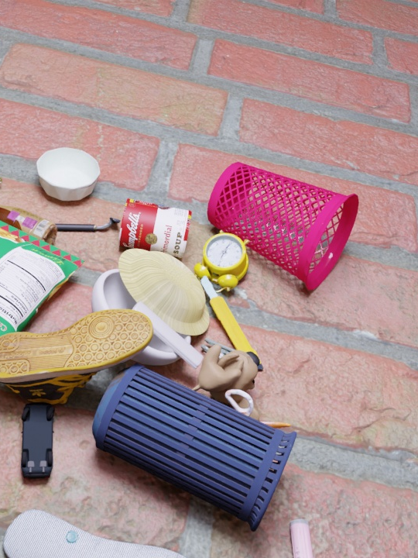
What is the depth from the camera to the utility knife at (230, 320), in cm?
117.3
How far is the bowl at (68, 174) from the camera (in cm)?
133.2
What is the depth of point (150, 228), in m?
1.219
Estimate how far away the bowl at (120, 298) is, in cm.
110.2
